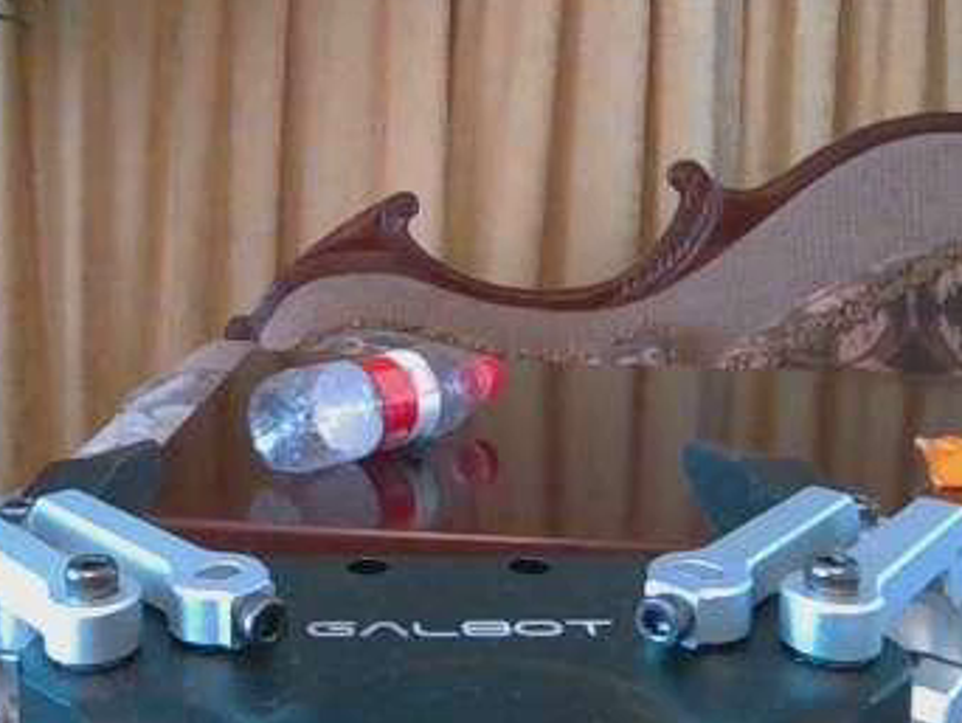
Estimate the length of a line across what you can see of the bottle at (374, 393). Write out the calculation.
True size ≈ 5.8 cm
Edge pixels: (368, 356), (385, 448)
Apparent size = √((385 − 368)² + (448 − 356)²) = 94 px
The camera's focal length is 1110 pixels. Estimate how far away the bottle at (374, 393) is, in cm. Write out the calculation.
Distance from the camera = focal length × true size ÷ apparent size = 1110 × 5.8 ÷ 94 = 68.5 cm
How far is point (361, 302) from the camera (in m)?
2.114
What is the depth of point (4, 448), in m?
2.771
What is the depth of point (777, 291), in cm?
206.5
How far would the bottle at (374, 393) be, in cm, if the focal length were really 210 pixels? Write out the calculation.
Distance from the camera = focal length × true size ÷ apparent size = 210 × 5.8 ÷ 94 = 13.0 cm
